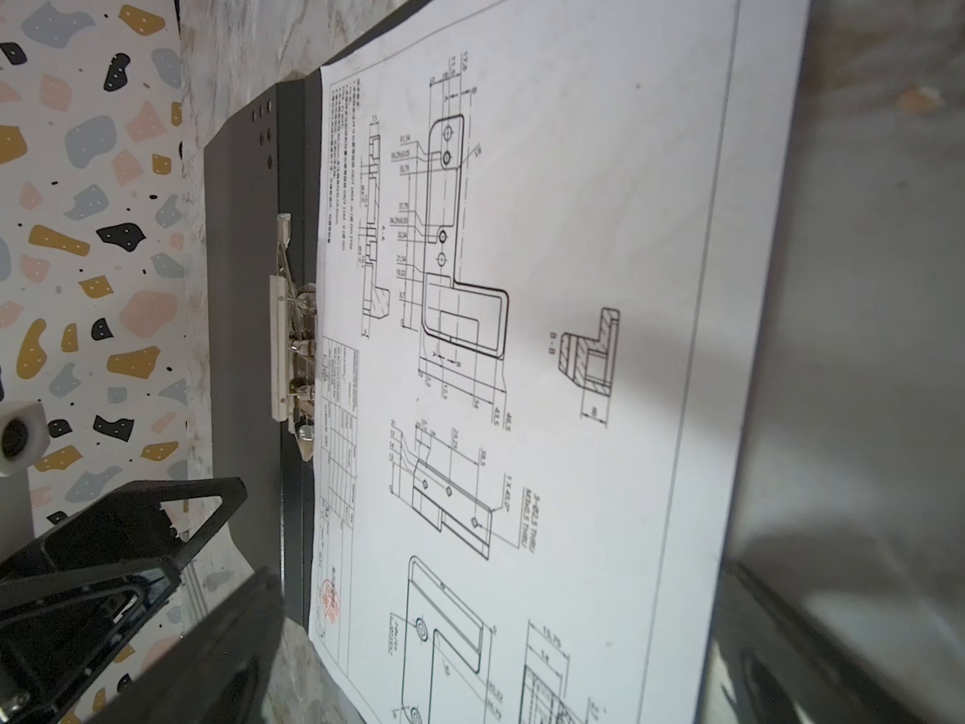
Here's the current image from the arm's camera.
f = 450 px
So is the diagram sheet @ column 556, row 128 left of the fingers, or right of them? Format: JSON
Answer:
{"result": "right"}
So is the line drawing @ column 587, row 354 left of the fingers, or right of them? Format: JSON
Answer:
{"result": "right"}
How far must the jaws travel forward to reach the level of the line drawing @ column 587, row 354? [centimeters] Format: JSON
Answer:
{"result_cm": 4.0}
